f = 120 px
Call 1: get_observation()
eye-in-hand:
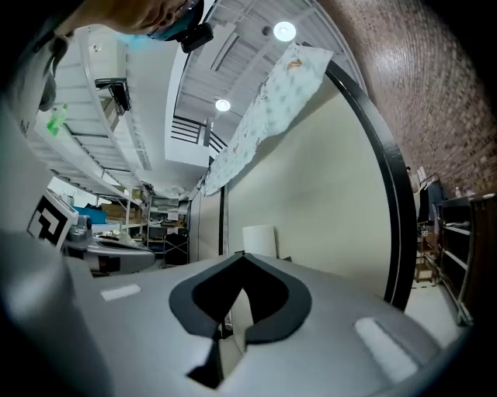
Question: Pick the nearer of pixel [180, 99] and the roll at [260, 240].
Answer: roll at [260, 240]

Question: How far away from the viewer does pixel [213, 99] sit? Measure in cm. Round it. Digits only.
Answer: 347

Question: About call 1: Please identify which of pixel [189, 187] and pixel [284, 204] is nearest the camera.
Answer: pixel [284, 204]

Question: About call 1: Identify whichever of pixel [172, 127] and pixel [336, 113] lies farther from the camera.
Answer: pixel [172, 127]

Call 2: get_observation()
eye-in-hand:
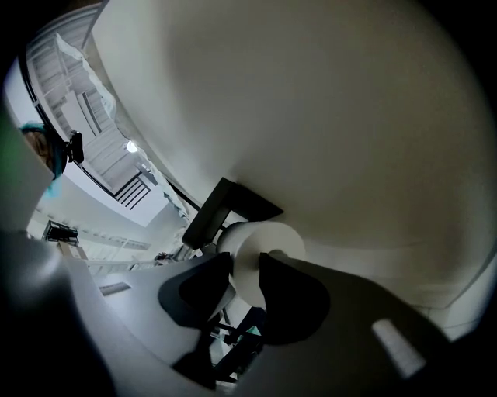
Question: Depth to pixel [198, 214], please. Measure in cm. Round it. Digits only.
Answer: 14

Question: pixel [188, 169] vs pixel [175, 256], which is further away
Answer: pixel [175, 256]

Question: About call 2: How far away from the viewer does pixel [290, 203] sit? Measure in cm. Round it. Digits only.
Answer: 12

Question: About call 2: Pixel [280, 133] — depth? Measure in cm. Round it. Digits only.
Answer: 6

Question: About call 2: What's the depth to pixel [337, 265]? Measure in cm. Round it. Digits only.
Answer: 19

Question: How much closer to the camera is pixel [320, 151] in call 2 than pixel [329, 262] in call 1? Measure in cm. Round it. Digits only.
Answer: 13

